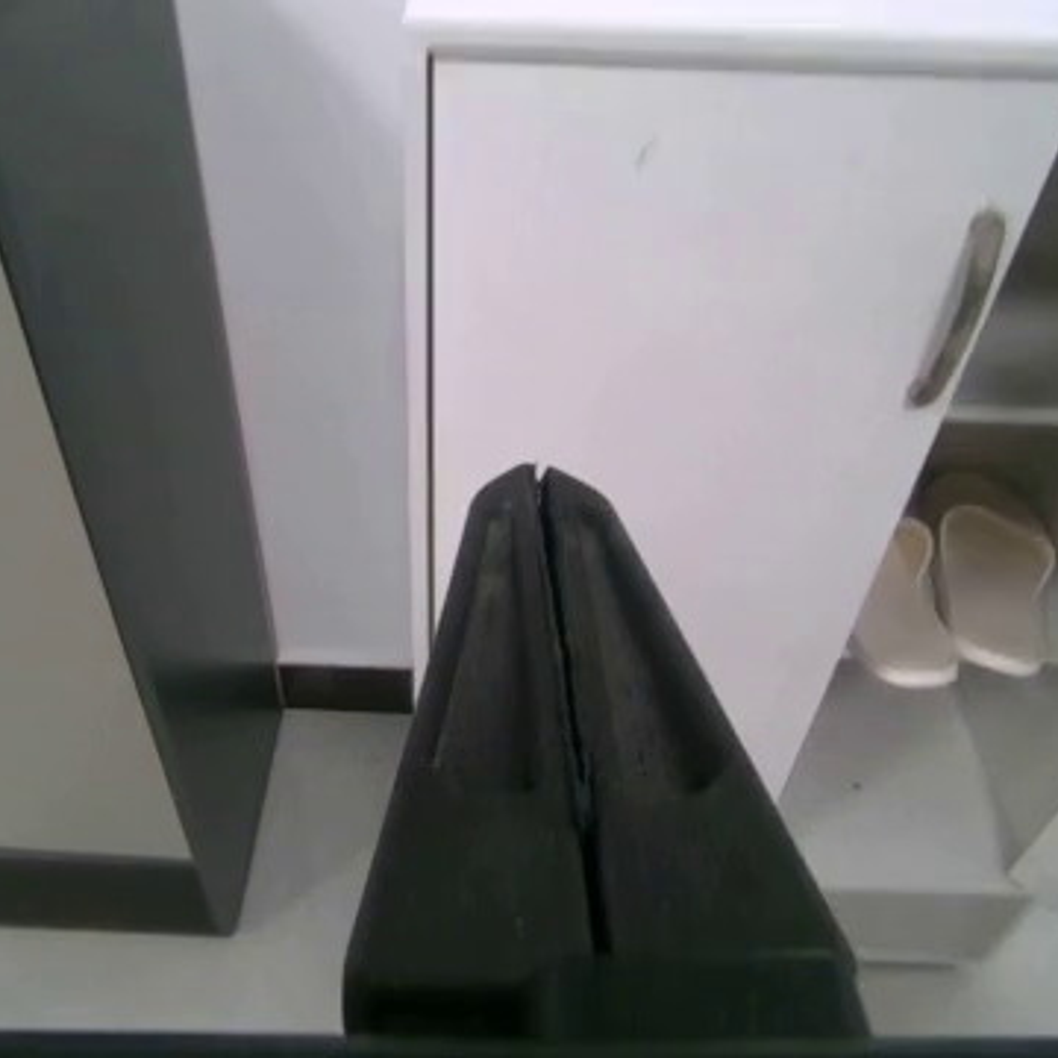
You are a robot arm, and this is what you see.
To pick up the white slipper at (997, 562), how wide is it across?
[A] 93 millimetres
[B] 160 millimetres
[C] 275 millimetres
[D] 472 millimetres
A

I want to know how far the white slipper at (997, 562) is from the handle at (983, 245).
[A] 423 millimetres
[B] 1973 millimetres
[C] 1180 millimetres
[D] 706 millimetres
A

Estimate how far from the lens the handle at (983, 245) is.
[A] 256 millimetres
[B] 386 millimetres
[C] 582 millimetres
B

